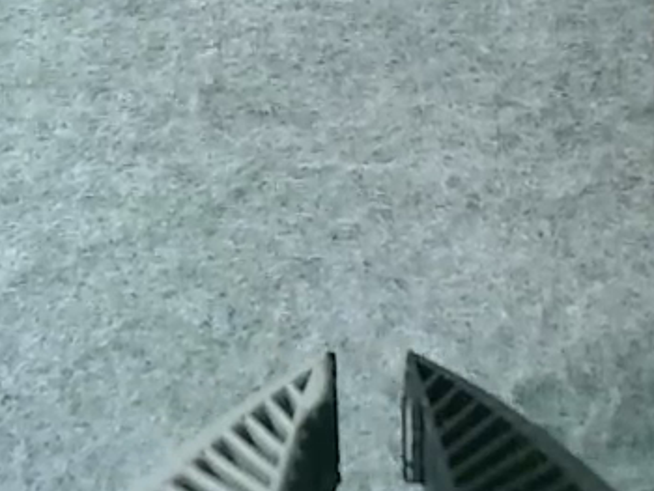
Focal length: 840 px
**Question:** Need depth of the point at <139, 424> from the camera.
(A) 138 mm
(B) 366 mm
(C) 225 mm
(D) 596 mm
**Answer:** C

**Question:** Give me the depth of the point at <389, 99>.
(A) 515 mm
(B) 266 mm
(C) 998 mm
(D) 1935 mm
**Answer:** B

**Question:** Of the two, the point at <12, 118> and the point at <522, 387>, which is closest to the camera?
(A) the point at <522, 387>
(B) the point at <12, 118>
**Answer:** A

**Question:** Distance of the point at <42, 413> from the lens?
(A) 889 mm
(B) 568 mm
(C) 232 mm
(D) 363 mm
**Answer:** C

